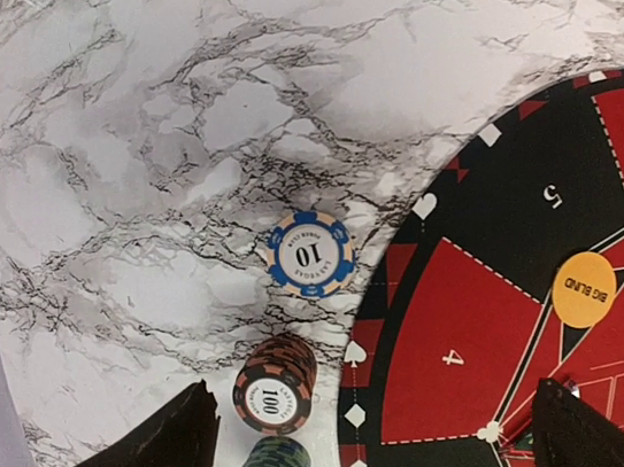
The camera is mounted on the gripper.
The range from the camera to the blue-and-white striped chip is 18 centimetres.
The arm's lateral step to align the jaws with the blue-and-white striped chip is 3 centimetres to the left.
